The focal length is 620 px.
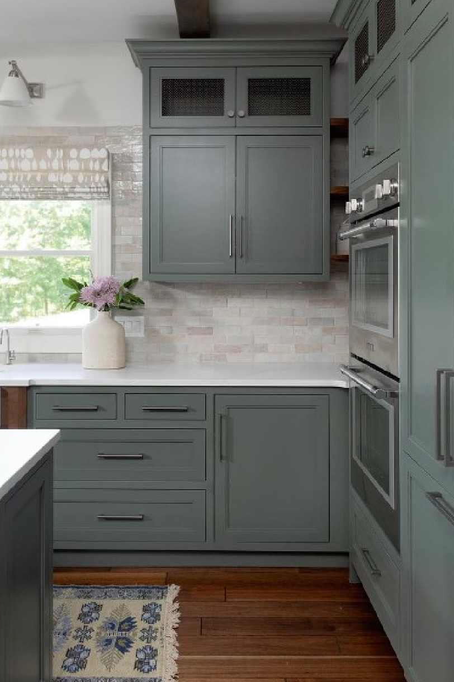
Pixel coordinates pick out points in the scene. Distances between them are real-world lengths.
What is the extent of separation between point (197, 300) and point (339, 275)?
0.84 meters

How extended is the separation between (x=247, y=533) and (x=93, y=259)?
1780mm

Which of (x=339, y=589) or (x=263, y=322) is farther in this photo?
(x=263, y=322)

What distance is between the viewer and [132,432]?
3090 mm

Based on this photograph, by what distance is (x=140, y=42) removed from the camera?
3.18 m

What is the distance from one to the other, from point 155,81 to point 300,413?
191cm

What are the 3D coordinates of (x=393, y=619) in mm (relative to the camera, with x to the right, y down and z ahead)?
(588, 977, 2219)

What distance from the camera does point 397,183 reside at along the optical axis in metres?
2.10

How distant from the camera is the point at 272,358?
3634 mm

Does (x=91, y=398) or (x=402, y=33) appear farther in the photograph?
(x=91, y=398)

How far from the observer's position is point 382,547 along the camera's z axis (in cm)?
238

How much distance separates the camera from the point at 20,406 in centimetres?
309

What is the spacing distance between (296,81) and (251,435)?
1.88m

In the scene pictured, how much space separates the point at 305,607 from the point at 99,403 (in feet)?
4.37

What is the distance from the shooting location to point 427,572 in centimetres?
186

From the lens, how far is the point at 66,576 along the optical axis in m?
3.05

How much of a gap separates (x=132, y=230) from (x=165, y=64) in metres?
0.94

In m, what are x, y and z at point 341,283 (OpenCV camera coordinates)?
(0.67, -0.33, 3.59)

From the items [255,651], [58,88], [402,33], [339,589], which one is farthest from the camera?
[58,88]

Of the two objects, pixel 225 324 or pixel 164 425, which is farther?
pixel 225 324

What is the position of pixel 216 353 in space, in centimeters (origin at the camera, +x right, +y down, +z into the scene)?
(-6, 7, 365)

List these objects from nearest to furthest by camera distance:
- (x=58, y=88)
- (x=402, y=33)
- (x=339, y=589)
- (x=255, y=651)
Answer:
(x=402, y=33), (x=255, y=651), (x=339, y=589), (x=58, y=88)

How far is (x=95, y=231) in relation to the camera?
3649 mm
